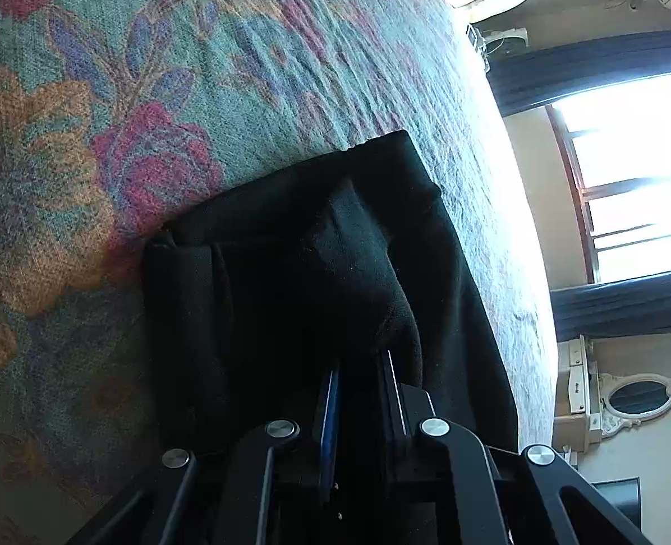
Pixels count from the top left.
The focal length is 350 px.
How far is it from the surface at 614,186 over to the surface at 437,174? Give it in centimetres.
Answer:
Around 320.8 cm.
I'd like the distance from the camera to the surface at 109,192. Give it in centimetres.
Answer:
I'd estimate 8.0 cm.
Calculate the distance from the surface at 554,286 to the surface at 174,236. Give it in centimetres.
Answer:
350.4 cm or so.
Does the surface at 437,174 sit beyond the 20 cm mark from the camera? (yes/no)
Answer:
yes
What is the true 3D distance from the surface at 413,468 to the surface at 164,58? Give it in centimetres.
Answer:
I'd say 14.7 cm.
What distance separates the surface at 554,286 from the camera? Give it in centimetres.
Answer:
Around 284.8 cm.
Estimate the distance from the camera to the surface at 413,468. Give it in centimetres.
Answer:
Close to 6.4 cm.
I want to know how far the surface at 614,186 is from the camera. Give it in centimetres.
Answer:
I'd estimate 231.7 cm.
